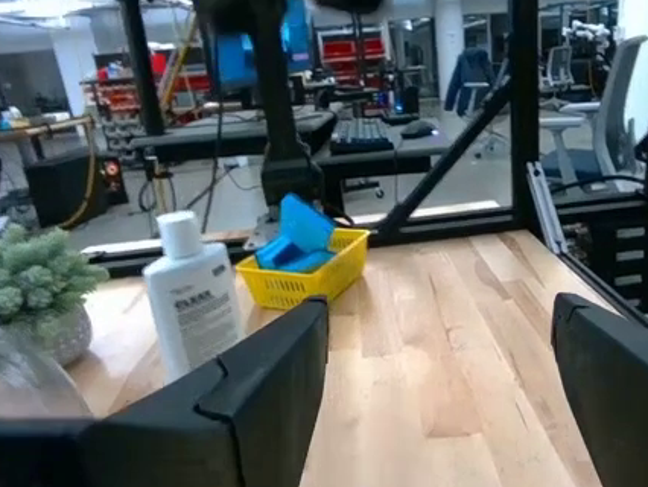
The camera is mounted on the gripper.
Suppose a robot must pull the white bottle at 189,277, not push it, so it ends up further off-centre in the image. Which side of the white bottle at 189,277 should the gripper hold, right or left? left
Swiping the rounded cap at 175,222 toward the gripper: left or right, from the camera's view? right
